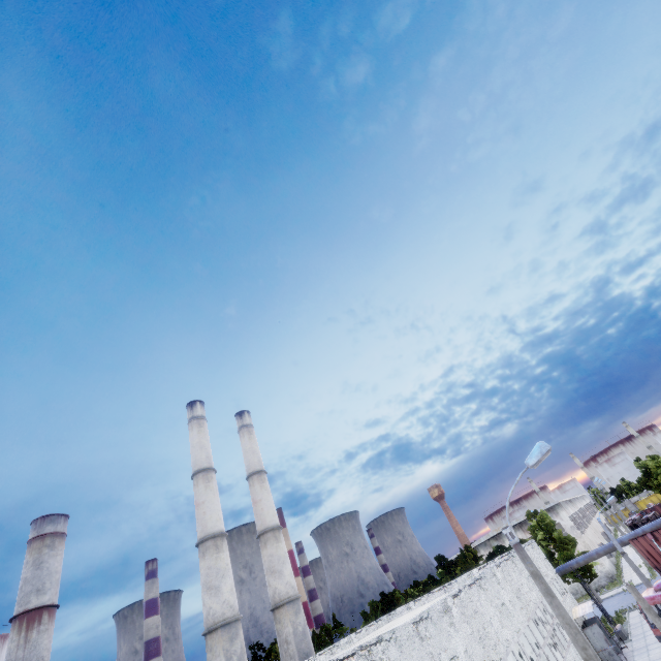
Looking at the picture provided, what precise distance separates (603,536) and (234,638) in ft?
234

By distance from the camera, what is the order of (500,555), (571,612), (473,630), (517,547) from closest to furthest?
(517,547), (473,630), (571,612), (500,555)

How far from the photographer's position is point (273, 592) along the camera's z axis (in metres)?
30.7

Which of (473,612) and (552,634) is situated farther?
(552,634)

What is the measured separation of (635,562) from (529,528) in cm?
2783

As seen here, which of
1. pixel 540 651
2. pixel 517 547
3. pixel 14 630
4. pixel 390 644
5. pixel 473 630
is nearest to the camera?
pixel 517 547

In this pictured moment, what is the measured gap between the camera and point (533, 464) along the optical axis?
31.0 feet

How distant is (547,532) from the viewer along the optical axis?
34.3 metres

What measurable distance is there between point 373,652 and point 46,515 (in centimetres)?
7387

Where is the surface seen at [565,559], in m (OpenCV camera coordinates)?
(22.62, 22.02, 31.81)

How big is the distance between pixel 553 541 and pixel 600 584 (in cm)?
1698

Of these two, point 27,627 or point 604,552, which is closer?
point 604,552

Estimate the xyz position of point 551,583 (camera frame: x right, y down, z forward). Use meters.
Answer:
(17.64, 20.20, 26.44)

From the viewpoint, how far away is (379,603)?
4575 cm

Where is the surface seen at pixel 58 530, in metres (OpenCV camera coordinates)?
(-48.81, 35.85, 59.28)

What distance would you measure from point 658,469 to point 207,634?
3287 inches

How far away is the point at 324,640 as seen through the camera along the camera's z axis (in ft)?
119

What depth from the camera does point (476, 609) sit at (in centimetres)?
1583

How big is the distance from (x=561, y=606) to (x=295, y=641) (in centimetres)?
2933

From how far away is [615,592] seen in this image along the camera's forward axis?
39.0m

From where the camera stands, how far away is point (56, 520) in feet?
197

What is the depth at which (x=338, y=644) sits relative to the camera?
1172 inches

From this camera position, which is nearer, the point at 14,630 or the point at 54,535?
the point at 14,630
